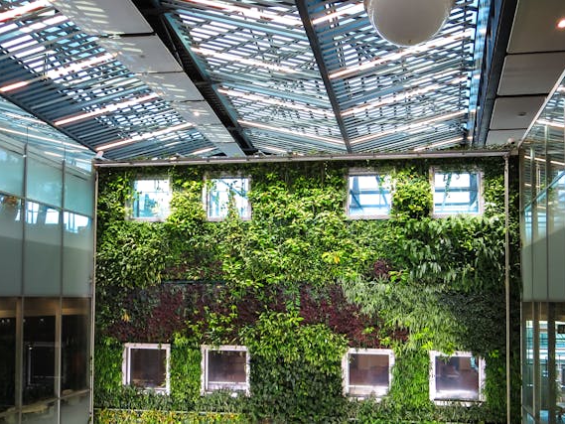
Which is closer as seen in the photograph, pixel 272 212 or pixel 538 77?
pixel 538 77

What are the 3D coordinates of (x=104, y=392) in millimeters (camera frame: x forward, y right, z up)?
(11535, -2979, -3029)

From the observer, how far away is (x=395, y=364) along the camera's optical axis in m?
10.7

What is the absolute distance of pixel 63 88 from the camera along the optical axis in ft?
34.3

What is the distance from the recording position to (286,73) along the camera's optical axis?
33.1 feet

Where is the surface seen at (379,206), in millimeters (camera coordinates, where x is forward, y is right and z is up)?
(11054, 1557, 95)

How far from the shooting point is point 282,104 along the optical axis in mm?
12118

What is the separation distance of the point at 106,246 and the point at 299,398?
13.4ft

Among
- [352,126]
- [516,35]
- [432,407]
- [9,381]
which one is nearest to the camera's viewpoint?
[516,35]

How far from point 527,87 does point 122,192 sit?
21.8ft

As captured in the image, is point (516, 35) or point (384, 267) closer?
point (516, 35)

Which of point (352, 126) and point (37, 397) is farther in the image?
point (352, 126)

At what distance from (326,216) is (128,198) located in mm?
3408

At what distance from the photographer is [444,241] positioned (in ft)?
34.7

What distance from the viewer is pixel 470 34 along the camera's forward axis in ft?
28.9

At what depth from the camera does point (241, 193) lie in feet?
37.7

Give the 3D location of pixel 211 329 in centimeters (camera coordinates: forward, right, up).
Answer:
(1124, -117, -191)

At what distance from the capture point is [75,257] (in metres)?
11.0

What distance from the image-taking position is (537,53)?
7.99m

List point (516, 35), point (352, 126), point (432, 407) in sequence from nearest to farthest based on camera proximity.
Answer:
point (516, 35)
point (432, 407)
point (352, 126)

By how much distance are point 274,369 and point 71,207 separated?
414 cm

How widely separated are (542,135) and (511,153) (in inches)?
105

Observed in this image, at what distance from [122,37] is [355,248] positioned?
16.3ft
